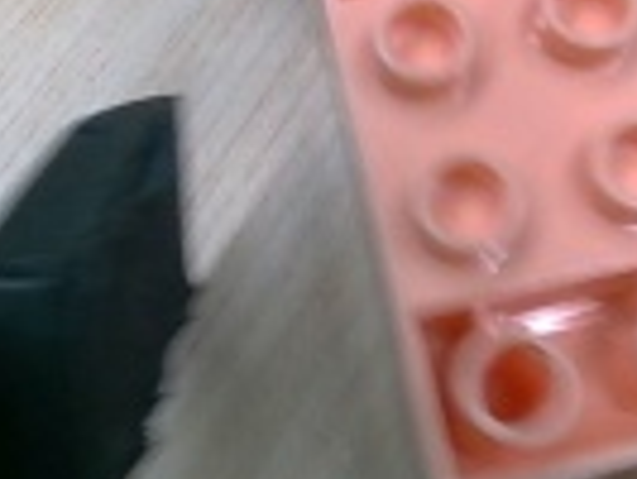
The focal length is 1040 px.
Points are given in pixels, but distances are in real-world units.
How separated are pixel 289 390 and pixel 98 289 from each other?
0.138ft

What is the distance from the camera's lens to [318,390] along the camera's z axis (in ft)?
0.361

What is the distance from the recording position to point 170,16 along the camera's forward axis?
12.2 cm

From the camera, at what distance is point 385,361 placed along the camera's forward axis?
110mm

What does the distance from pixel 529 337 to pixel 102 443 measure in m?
0.038

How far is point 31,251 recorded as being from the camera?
0.071 m

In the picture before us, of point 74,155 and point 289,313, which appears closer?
point 74,155

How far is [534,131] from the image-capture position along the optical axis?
9.6 cm

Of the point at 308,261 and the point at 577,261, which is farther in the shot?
the point at 308,261

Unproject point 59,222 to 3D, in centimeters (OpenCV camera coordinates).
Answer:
(-1.8, -0.1, 7.5)

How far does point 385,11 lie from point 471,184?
0.061 feet

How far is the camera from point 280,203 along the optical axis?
116mm

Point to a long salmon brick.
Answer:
(534,174)

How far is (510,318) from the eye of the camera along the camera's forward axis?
0.093 metres

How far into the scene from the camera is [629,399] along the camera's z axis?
9.3cm

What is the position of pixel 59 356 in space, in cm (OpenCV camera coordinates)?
(-1.6, 0.7, 6.8)
